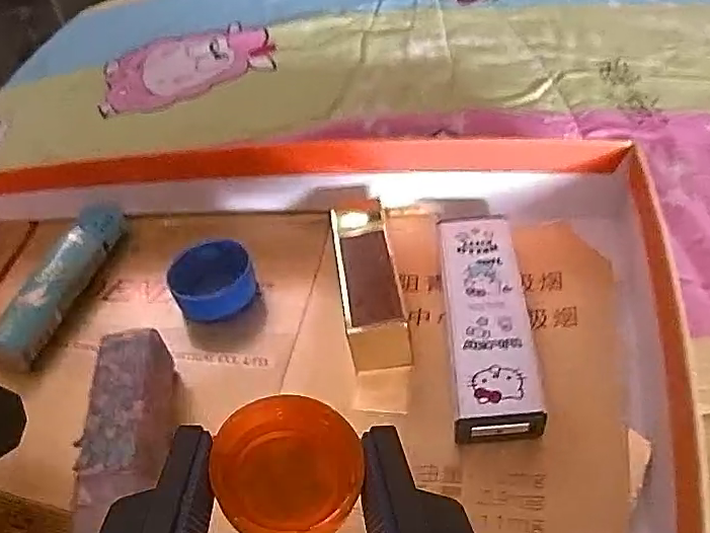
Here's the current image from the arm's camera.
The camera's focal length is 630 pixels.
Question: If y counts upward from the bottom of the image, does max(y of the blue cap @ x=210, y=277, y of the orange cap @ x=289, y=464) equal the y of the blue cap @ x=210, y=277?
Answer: yes

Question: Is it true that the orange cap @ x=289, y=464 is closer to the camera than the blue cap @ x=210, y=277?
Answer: yes

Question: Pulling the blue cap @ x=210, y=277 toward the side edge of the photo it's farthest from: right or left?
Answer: right

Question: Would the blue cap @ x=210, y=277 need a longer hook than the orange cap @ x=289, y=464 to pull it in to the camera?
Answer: yes

